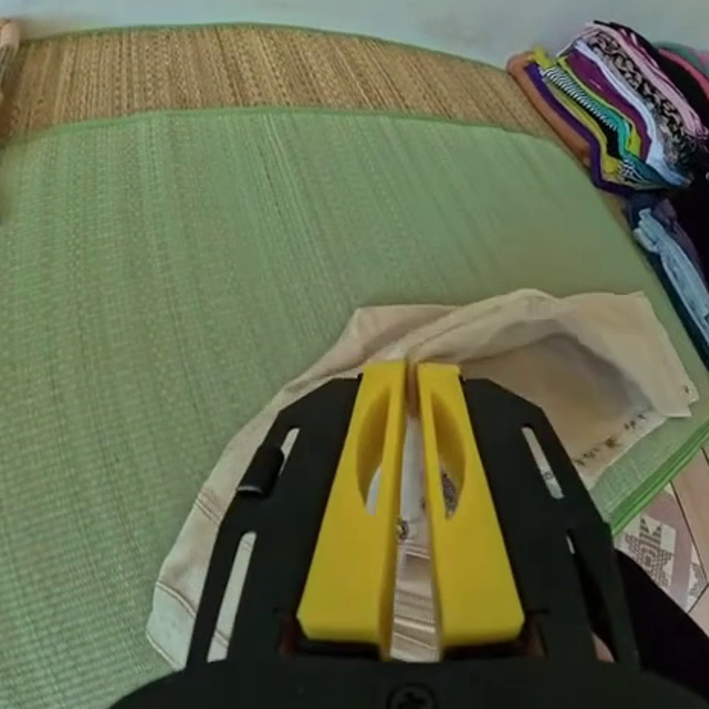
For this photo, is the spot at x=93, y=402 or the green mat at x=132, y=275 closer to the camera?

The spot at x=93, y=402 is nearer.

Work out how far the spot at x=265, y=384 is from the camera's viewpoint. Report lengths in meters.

Estimated at 0.433m.

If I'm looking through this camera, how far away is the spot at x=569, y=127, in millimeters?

The camera is 897mm from the spot at x=569, y=127.

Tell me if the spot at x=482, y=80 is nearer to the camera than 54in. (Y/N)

Y

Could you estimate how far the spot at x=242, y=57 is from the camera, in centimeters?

64.5cm, roughly.

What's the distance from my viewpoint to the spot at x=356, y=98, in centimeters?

The camera is 69.3cm from the spot at x=356, y=98.

